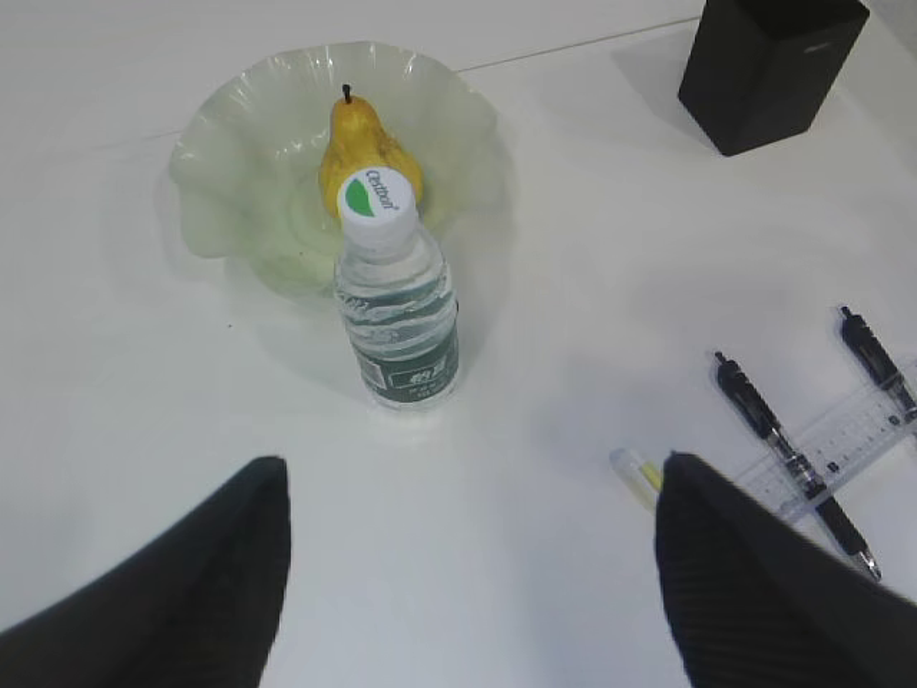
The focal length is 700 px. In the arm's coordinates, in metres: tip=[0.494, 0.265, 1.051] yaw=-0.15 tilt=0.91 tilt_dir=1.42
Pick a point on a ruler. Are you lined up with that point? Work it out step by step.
Ruler: pixel (854, 433)
Where the gripper would land if it went straight down: (465, 665)
Gap right in the image ≈ 0.223 m
Gap up in the image ≈ 0.122 m
Image right, in the arm's axes = (cos(yaw), sin(yaw)) = (cos(-0.15), sin(-0.15)) = (0.989, -0.149)
Image up, in the arm's axes = (-sin(yaw), cos(yaw)) = (0.149, 0.989)
Move = gap right × image right + gap up × image up = 0.223 × (0.989, -0.149) + 0.122 × (0.149, 0.989) = (0.239, 0.087) m
Goal = tip + move = (0.494, 0.265) + (0.239, 0.087) = (0.733, 0.352) m
Length of the move = √(0.239² + 0.087²) = 0.254 m
Lined up (within 0.02 m)? 0.254 ≥ 0.02, so no
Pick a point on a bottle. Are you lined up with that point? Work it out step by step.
Bottle: pixel (393, 283)
Where the gripper would land if it went straight down: (465, 665)
Gap right in the image ≈ -0.032 m
Gap up in the image ≈ 0.141 m
Image right, in the arm's axes = (cos(yaw), sin(yaw)) = (cos(-0.15), sin(-0.15)) = (0.989, -0.149)
Image up, in the arm's axes = (-sin(yaw), cos(yaw)) = (0.149, 0.989)
Move = gap right × image right + gap up × image up = -0.032 × (0.989, -0.149) + 0.141 × (0.149, 0.989) = (-0.011, 0.144) m
Goal = tip + move = (0.494, 0.265) + (-0.011, 0.144) = (0.483, 0.409) m
Length of the move = √((-0.011)² + 0.144²) = 0.144 m
Lined up (within 0.02 m)? 0.144 ≥ 0.02, so no
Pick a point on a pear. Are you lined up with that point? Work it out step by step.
Pear: pixel (361, 144)
Where the gripper would land if it went straight down: (465, 665)
Gap right in the image ≈ -0.066 m
Gap up in the image ≈ 0.287 m
Image right, in the arm's axes = (cos(yaw), sin(yaw)) = (cos(-0.15), sin(-0.15)) = (0.989, -0.149)
Image up, in the arm's axes = (-sin(yaw), cos(yaw)) = (0.149, 0.989)
Move = gap right × image right + gap up × image up = -0.066 × (0.989, -0.149) + 0.287 × (0.149, 0.989) = (-0.023, 0.294) m
Goal = tip + move = (0.494, 0.265) + (-0.023, 0.294) = (0.471, 0.559) m
Length of the move = √((-0.023)² + 0.294²) = 0.295 m
Lined up (within 0.02 m)? 0.295 ≥ 0.02, so no
